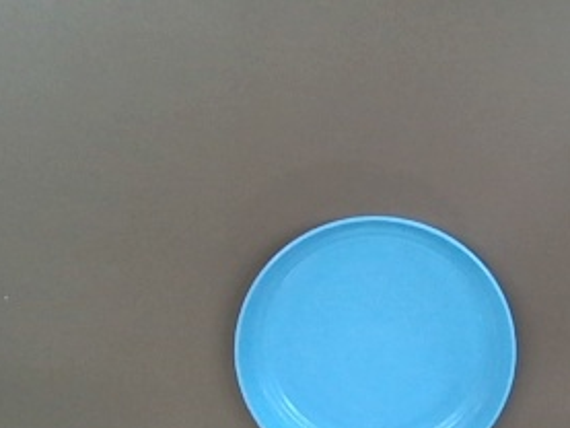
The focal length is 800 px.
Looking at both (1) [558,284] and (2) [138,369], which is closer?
(1) [558,284]

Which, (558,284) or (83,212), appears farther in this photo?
(83,212)

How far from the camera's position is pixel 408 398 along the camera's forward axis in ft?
1.876

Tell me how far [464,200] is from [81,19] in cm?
28.8

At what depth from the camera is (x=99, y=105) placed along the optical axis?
0.581m

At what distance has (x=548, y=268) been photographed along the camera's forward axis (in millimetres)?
550

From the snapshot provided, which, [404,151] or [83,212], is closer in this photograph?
[404,151]

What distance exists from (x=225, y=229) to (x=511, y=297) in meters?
0.211

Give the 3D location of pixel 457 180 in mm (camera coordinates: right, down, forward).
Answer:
(121, -24, 552)

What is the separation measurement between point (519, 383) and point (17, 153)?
0.396 meters

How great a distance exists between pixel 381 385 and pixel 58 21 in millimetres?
338

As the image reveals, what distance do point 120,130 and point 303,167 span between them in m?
0.130

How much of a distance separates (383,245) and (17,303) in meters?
0.272

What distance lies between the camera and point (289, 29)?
0.556m

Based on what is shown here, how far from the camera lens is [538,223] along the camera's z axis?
0.548 meters

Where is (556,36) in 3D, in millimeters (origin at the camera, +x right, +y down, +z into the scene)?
(183, -120, 532)

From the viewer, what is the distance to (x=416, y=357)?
567 millimetres

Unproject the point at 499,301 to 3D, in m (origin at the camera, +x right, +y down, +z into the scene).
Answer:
(0.150, 0.061, 0.542)

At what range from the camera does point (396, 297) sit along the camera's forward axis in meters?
0.564

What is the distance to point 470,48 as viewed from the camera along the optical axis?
0.541 meters

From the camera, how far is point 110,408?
1.999 feet
